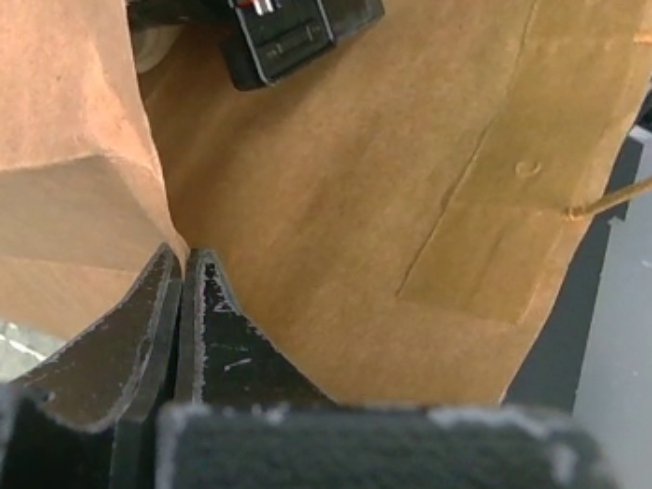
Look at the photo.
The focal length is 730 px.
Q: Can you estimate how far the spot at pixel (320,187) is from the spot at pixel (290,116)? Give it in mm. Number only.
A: 32
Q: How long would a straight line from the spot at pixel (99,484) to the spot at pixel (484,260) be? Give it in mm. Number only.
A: 218
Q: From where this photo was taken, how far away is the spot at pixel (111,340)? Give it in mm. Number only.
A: 93
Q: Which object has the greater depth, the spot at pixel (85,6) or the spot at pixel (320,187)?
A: spot at pixel (320,187)
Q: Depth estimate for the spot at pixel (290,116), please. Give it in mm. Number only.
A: 290
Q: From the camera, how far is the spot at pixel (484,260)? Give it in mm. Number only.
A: 254
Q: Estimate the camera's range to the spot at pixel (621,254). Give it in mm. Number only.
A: 522
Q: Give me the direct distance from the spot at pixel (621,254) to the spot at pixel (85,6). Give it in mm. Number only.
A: 462
